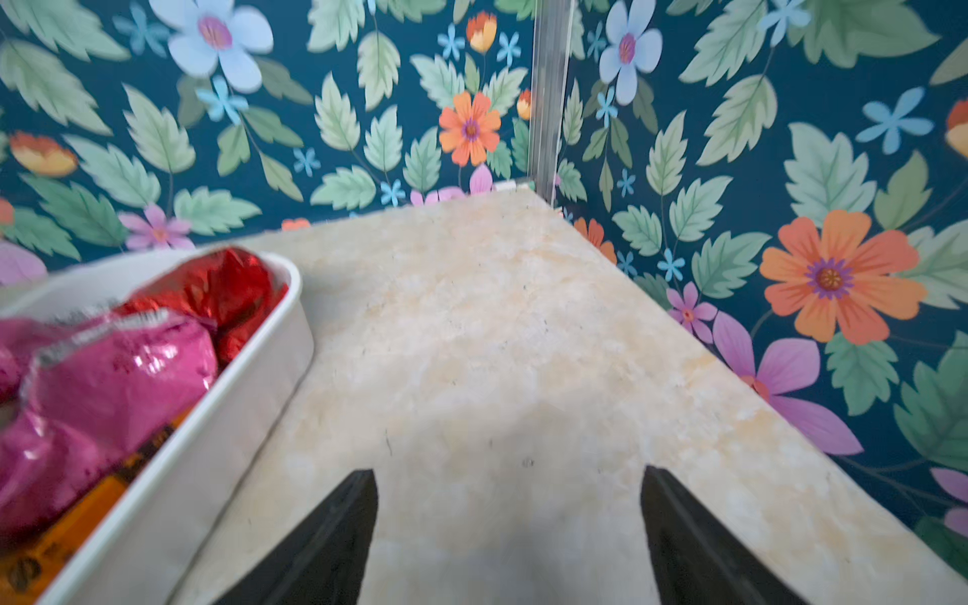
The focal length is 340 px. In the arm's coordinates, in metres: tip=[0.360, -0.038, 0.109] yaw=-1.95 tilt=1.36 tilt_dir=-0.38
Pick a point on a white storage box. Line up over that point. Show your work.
White storage box: pixel (132, 559)
Going straight down, the gripper lands at: (494, 597)
Offset right in the image ~ -0.139 m
Offset up in the image ~ 0.000 m
Image right, in the arm's axes = (cos(yaw), sin(yaw)) = (cos(-1.95), sin(-1.95)) = (-0.370, -0.929)
Image up, in the arm's axes = (-sin(yaw), cos(yaw)) = (0.929, -0.370)
Move = offset right * image right + offset up * image up = -0.139 * (-0.370, -0.929) + 0.000 * (0.929, -0.370) = (0.051, 0.129) m
Goal = tip + move = (0.360, -0.038) + (0.051, 0.129) = (0.411, 0.091) m
Distance to move = sqrt(0.051**2 + 0.129**2) = 0.139 m
Lined up before moving (within 0.02 m)? 0.139 >= 0.02, so no
